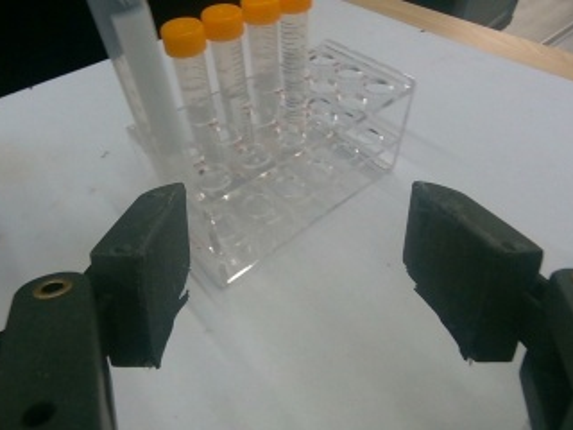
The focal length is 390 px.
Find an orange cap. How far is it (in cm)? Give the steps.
Position in the image: (221, 18)
Opposite edges: (203, 22), (242, 22)
Span in pixels = 242 - 203 = 39 px
Physical span ≈ 1.9 cm
Distance = focal length · physical span / span in pixels = 390 · 1.9 / 39 = 19.0 cm
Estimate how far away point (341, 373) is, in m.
0.194
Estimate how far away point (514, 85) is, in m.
0.356
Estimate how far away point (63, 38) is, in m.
0.612
